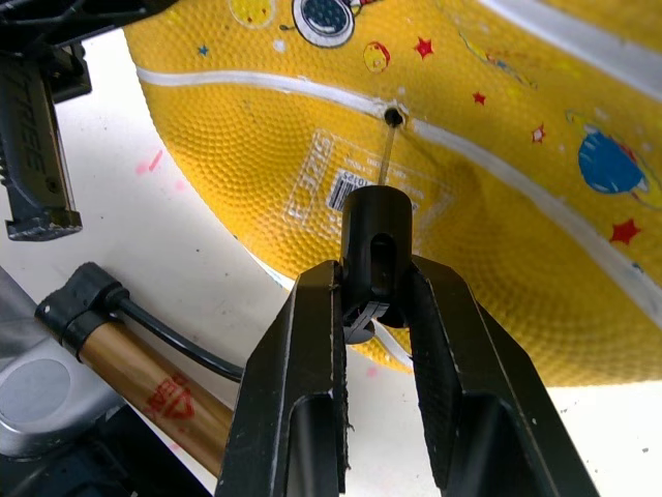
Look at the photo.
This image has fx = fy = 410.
I'm trying to figure out if point (261, 99) or point (559, 70) is closer to the camera. Which?
Answer: point (559, 70)
Quick one: point (115, 395) nearer the lens than point (529, 258)?
Answer: no
What's the depth to point (308, 384)?
Answer: roughly 6.2 centimeters
Seen from the camera, which is farther off, point (349, 159) or point (340, 444)?
Answer: point (349, 159)
how far apart point (529, 258) and point (559, 70)
Answer: roughly 4.6 centimeters
